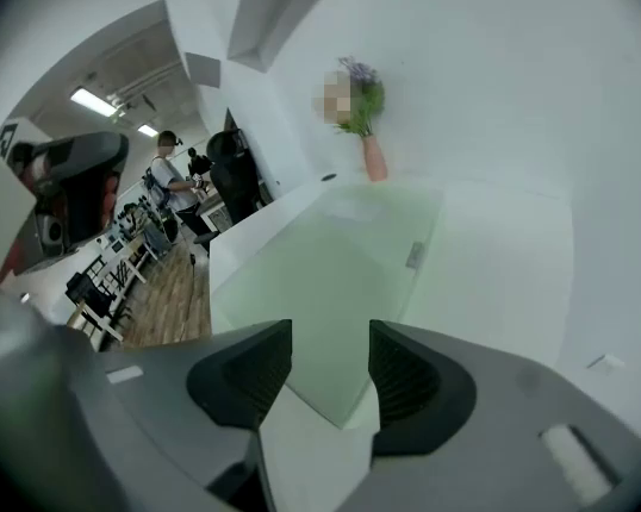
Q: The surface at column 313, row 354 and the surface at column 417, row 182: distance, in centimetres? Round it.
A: 45
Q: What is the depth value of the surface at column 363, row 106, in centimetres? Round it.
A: 36
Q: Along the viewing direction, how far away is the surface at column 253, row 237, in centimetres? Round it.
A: 51
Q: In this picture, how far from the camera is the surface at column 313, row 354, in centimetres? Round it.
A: 20
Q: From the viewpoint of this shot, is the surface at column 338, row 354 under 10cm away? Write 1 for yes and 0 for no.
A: 0
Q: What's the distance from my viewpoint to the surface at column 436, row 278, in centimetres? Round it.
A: 21
